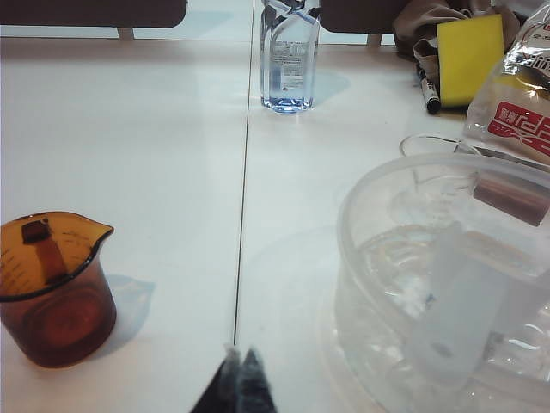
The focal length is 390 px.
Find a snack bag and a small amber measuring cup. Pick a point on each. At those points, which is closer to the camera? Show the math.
Snack bag: at (520, 103), depth ≈ 33.3 cm
Small amber measuring cup: at (54, 288), depth ≈ 16.8 cm
Depths: 16.8 < 33.3
Closer to the camera: small amber measuring cup
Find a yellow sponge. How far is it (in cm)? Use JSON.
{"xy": [470, 58], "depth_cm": 44.6}
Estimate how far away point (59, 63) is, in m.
0.54
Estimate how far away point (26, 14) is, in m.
0.59
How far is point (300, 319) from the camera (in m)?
0.23
